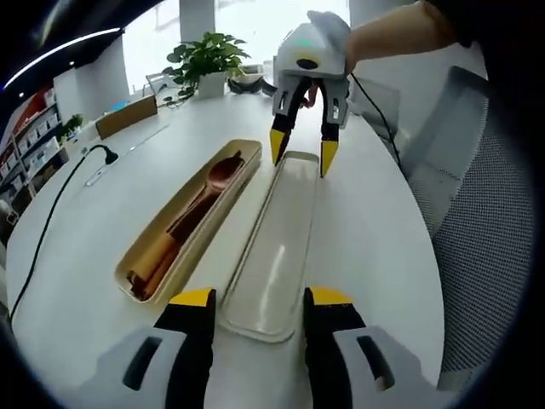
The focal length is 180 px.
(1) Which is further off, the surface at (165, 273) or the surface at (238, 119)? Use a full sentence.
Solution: Comparing the surface at (165, 273) with the surface at (238, 119), the object at greater depth is the surface at (238, 119).
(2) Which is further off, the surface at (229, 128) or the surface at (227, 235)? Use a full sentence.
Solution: Comparing the surface at (229, 128) with the surface at (227, 235), the object at greater depth is the surface at (229, 128).
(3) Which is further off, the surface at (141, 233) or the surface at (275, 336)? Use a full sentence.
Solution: Comparing the surface at (141, 233) with the surface at (275, 336), the object at greater depth is the surface at (141, 233).
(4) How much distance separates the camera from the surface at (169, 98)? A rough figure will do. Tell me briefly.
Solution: The depth of the surface at (169, 98) is 587 millimeters.
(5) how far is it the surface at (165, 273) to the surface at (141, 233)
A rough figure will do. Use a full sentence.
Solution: A straight line from the surface at (165, 273) to the surface at (141, 233) would be 43 millimeters long.
